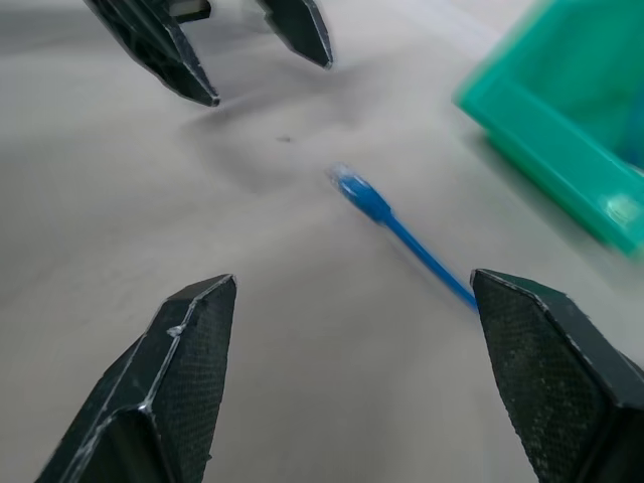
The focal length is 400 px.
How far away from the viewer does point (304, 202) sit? 198 millimetres
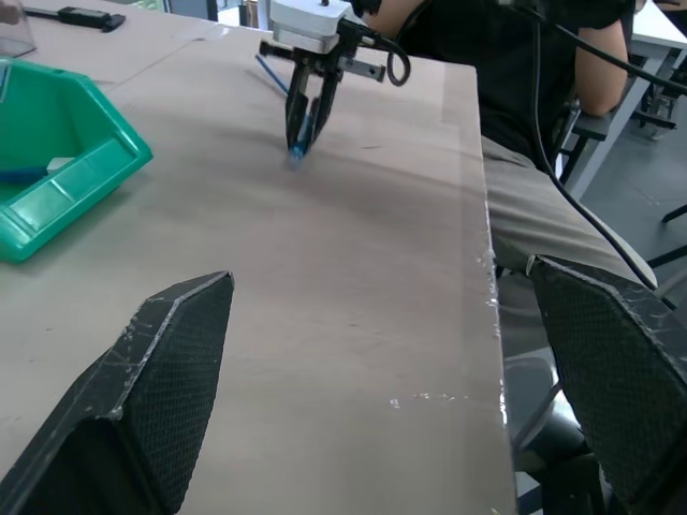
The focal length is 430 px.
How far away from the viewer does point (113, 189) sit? 282 millimetres
